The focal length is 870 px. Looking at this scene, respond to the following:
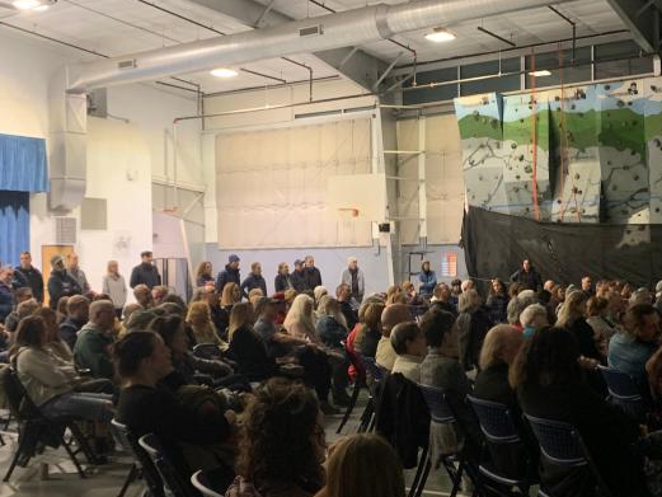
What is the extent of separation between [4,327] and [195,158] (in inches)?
447

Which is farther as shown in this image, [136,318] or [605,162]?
[605,162]

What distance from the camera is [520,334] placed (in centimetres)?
426

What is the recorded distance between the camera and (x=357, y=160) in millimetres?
17637

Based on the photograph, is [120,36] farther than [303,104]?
No

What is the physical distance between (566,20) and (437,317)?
10819 mm

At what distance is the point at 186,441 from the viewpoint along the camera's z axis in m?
3.47

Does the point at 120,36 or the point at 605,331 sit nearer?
the point at 605,331

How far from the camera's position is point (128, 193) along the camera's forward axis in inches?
674

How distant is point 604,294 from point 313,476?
618 centimetres

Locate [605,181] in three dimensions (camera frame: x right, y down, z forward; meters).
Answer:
(4.55, -1.11, 14.12)

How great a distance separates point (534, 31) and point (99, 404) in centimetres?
1155

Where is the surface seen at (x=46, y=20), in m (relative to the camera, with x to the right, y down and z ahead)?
(-4.46, -3.57, 14.26)

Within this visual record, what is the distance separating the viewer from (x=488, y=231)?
15.1 metres

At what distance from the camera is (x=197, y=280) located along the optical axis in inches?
442

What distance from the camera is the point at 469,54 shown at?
53.1 feet

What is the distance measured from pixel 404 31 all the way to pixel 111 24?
5.38 meters

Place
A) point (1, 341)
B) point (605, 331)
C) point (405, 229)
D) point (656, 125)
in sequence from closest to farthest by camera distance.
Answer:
point (605, 331), point (1, 341), point (656, 125), point (405, 229)

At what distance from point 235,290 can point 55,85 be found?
8.22 metres

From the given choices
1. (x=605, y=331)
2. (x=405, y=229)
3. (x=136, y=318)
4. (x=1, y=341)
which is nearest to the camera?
(x=136, y=318)

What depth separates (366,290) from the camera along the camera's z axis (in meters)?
17.9

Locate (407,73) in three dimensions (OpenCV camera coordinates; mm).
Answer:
(1503, -3404, 17005)

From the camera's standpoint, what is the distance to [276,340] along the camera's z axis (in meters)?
7.30
